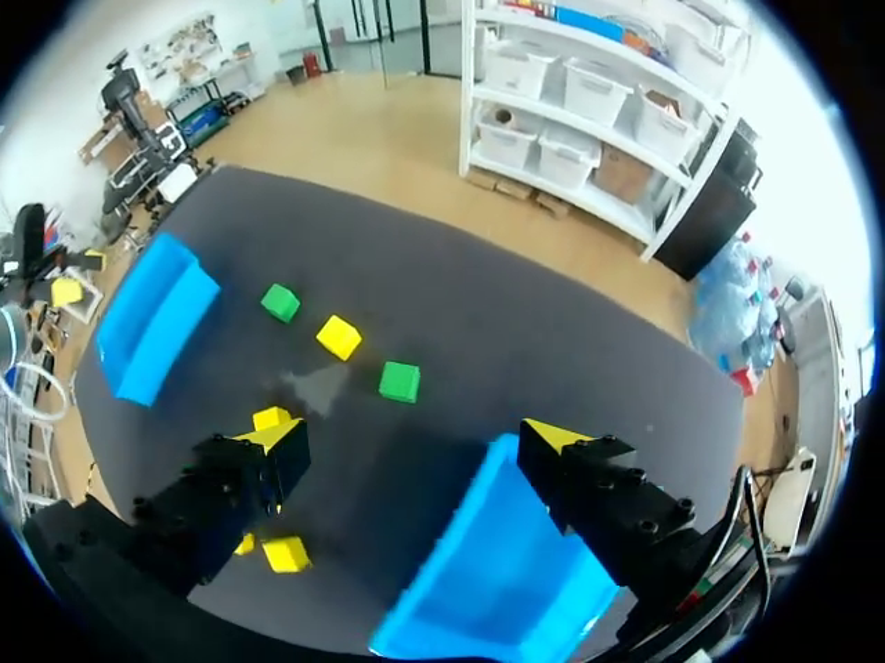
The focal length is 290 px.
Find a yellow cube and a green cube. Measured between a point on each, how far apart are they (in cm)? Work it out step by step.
Yellow cube: at (339, 337), depth ≈ 27.7 cm
Green cube: at (401, 379), depth ≈ 25.8 cm
Offset in the image plane ≈ 7.2 cm
Depth offset = 27.7 - 25.8 = 1.9 cm
Distance = √(offset in the image plane² + depth offset²) = √(7.2² + 1.9²) = 7.4 cm
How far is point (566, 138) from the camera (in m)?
1.033
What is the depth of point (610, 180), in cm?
109.7
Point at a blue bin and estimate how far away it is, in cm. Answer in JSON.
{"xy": [499, 562], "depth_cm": 19.5}
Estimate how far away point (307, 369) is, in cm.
29.5
